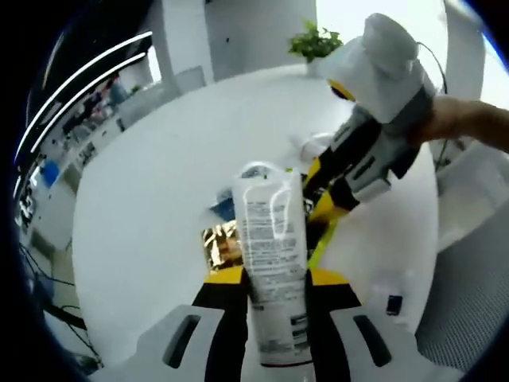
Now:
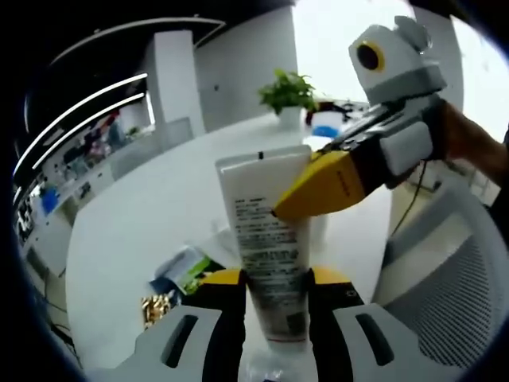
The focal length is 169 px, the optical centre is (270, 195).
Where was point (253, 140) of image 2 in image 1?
[287, 80]
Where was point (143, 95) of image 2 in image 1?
[144, 54]
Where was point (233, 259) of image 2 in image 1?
hidden
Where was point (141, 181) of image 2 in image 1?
[165, 118]
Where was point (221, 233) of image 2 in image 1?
[307, 143]
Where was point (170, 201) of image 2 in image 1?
[215, 126]
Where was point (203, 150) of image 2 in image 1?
[233, 87]
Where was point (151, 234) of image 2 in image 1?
[199, 156]
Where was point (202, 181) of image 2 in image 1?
[249, 108]
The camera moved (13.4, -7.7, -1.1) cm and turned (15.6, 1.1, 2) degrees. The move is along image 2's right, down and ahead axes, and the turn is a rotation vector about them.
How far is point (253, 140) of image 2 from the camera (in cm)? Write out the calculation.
Same point in image 1: (287, 80)
Lens distortion: too large to triangulate
Depth ≈ 79.4 cm
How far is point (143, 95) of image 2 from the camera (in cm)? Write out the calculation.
Same point in image 1: (144, 54)
Lens distortion: too large to triangulate
Depth ≈ 358.3 cm
